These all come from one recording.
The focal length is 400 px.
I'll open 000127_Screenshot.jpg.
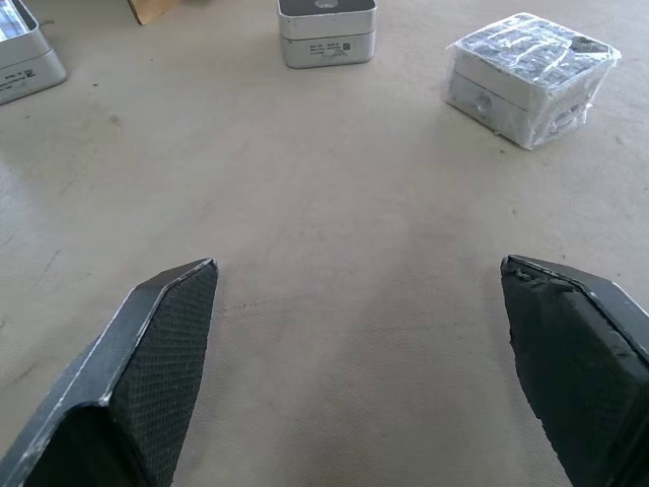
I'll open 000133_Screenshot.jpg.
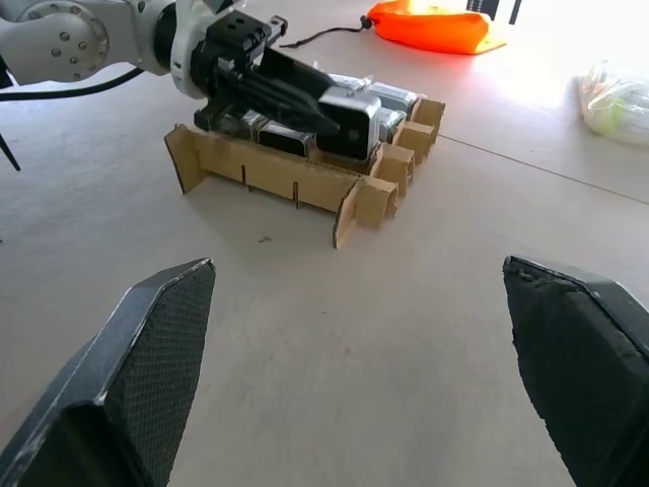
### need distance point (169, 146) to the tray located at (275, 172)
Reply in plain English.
~3.1 in

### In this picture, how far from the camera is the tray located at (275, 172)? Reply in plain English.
Maybe 11.2 in.

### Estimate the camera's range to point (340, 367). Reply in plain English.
The depth is 8.5 in.

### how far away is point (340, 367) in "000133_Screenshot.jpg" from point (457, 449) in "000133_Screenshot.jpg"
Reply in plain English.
roughly 2.7 in

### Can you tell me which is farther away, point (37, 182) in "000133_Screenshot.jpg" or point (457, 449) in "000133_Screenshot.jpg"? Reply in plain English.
Point (37, 182) in "000133_Screenshot.jpg" is the more distant one.

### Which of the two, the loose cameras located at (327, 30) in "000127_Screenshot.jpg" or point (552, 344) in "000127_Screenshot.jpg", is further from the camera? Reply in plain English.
The loose cameras located at (327, 30) in "000127_Screenshot.jpg" sits farther back.

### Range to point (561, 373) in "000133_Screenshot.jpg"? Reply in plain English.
About 2.9 in from the camera.

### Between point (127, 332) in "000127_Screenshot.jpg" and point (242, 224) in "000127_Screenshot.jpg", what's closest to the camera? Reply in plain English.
Point (127, 332) in "000127_Screenshot.jpg" is closer.

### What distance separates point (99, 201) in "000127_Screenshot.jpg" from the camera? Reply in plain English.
Around 5.1 in.

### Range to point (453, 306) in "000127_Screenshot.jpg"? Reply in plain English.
That's 4.3 in.

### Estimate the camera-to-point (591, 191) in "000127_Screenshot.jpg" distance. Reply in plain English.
I'd say 5.3 in.

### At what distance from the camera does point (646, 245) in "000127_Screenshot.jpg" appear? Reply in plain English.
The camera is 4.7 in from point (646, 245) in "000127_Screenshot.jpg".

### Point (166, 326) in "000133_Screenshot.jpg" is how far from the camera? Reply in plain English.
The camera is 2.9 in from point (166, 326) in "000133_Screenshot.jpg".

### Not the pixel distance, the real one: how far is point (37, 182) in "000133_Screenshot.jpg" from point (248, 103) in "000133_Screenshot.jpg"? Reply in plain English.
7.5 in or so.

